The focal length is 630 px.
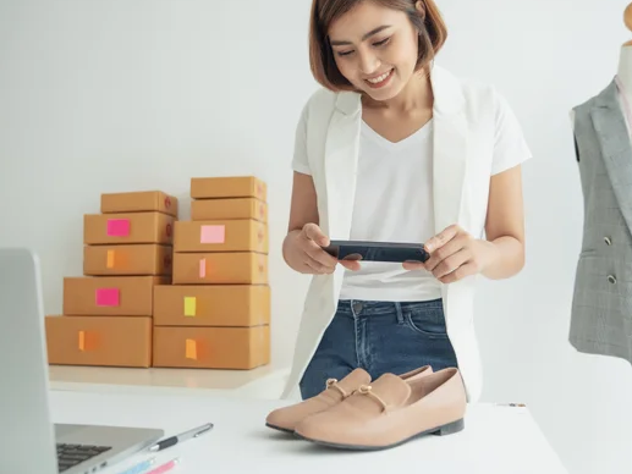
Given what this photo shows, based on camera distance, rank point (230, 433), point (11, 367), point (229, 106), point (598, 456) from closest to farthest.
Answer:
1. point (11, 367)
2. point (230, 433)
3. point (598, 456)
4. point (229, 106)

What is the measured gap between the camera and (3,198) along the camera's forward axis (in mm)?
2757

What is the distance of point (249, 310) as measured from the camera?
2.05 meters

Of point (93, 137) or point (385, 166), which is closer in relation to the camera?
point (385, 166)

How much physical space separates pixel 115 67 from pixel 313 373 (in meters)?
1.95

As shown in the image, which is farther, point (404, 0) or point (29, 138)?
point (29, 138)

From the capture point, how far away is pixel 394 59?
3.59ft

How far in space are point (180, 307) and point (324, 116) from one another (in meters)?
1.09

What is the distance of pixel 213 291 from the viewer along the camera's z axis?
81.5 inches

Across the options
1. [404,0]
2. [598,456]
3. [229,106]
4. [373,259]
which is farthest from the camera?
[229,106]

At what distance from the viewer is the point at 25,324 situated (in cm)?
47

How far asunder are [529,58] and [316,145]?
1271mm

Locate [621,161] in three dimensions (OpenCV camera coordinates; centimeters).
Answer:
(74, -18, 151)

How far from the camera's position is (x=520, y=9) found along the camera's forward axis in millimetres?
2186

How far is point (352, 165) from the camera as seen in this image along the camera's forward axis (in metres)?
1.18

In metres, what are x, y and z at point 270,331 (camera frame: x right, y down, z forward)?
(-0.16, 0.34, 2.30)

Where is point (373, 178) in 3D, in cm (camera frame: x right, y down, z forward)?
(11, -11, 119)

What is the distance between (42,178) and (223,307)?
117cm

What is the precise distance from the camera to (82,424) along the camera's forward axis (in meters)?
0.75

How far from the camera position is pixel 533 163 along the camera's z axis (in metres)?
2.11

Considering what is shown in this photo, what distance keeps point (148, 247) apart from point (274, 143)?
60 cm

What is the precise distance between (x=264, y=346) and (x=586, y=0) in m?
1.62

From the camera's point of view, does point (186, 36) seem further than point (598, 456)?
Yes
